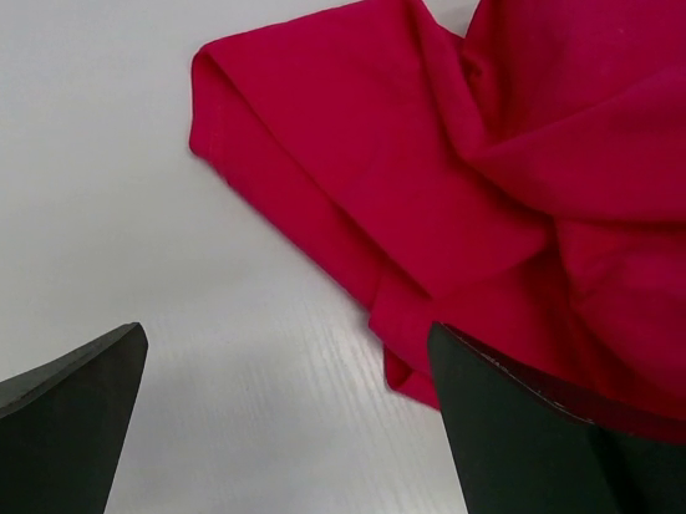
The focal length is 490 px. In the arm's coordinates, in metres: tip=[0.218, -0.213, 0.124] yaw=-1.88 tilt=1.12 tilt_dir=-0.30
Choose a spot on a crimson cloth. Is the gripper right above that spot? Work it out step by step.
Crimson cloth: pixel (484, 182)
Going straight down, the gripper lands at: (290, 358)
Offset right in the picture ≈ 0.105 m
Offset up in the picture ≈ 0.092 m
Picture right, in the arm's axes = (cos(yaw), sin(yaw)) = (cos(-1.88), sin(-1.88)) = (-0.304, -0.953)
Picture up, in the arm's axes = (-sin(yaw), cos(yaw)) = (0.953, -0.304)
Move = offset right × picture right + offset up × picture up = 0.105 × (-0.304, -0.953) + 0.092 × (0.953, -0.304) = (0.056, -0.128) m
New position = tip + move = (0.218, -0.213) + (0.056, -0.128) = (0.274, -0.341) m
Length of the move = √(0.056² + (-0.128)²) = 0.140 m
Lined up (within 0.02 m)? 0.140 ≥ 0.02, so no
